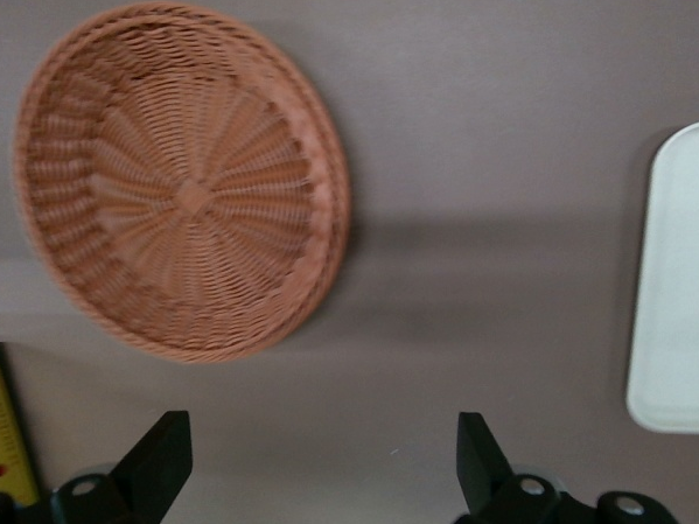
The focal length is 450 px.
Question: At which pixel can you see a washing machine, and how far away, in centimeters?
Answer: This photo doesn't show any washing machine.

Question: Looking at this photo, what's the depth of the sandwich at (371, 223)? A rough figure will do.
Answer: The camera can't see the sandwich from here.

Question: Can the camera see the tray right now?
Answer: Yes

